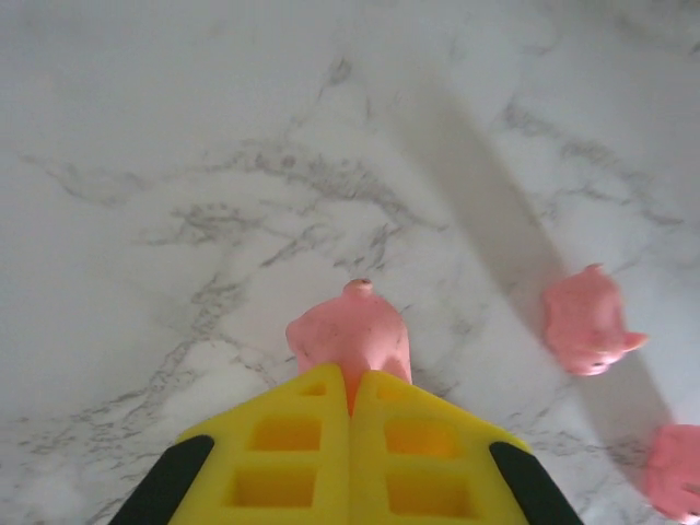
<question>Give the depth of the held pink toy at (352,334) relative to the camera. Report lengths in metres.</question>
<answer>0.102</answer>
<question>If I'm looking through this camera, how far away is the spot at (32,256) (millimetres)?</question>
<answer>137</answer>
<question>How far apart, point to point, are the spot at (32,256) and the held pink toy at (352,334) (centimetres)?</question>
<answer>11.1</answer>
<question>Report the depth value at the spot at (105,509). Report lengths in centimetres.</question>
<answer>13.9</answer>
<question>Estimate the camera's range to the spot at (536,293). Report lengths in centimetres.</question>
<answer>19.9</answer>
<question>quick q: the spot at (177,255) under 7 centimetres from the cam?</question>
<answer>nope</answer>
